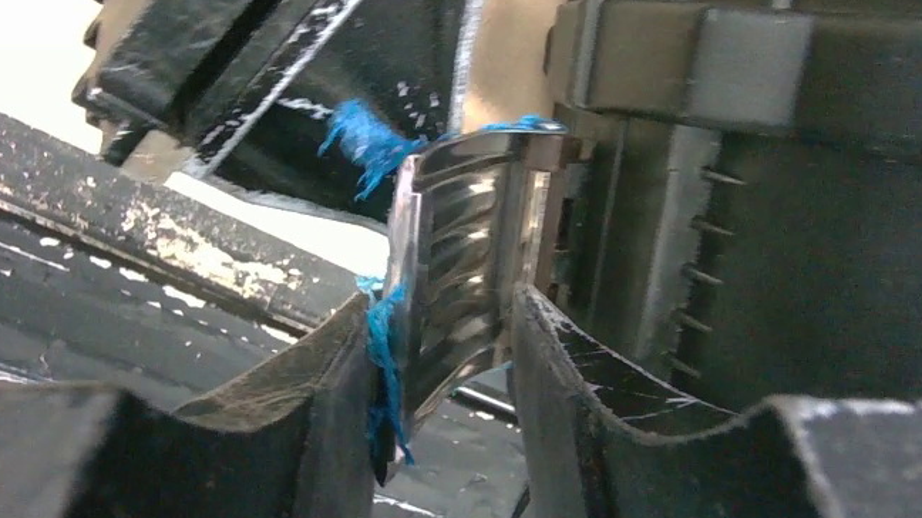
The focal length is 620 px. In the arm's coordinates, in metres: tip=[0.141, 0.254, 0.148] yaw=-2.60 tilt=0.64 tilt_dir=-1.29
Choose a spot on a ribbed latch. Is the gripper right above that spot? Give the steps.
Ribbed latch: at (464, 236)
Going straight down, the gripper lands at: (451, 304)
Offset right in the picture ~ 0.002 m
Offset up in the picture ~ 0.017 m
Picture right, in the arm's axes = (cos(yaw), sin(yaw)) = (cos(-2.60), sin(-2.60)) = (-0.857, -0.516)
Picture up, in the arm's axes = (-sin(yaw), cos(yaw)) = (0.516, -0.857)
Move = offset right * picture right + offset up * picture up = 0.002 * (-0.857, -0.516) + 0.017 * (0.516, -0.857) = (0.007, -0.016) m
Goal = tip + move = (0.141, 0.254) + (0.007, -0.016) = (0.148, 0.238) m
Distance to move = sqrt(0.007**2 + (-0.016)**2) = 0.017 m
Lined up (within 0.02 m)? 0.017 < 0.02, so yes
